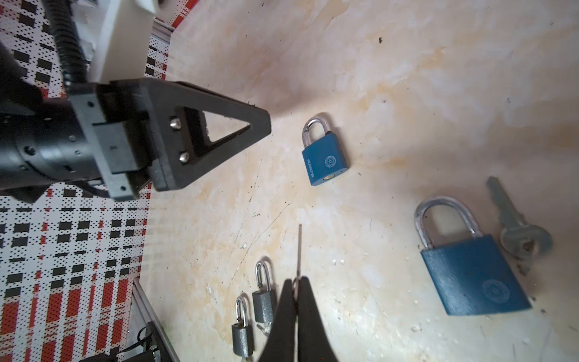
(1) How far is point (119, 326) to point (153, 239)? Give it in centimetres. Digits only.
Solution: 32.4
(2) Of point (461, 283) and point (123, 309), which sits deeper in the scene?
Solution: point (123, 309)
(3) Of point (67, 228) and point (84, 38), which lies nearer to the camera?
Solution: point (84, 38)
(4) Check which of point (155, 265) and point (119, 326) is farther from the camera.
Solution: point (119, 326)
(5) How much distance separates the camera from point (153, 239)? Give it in centimetres. Digits only.
Solution: 54.6
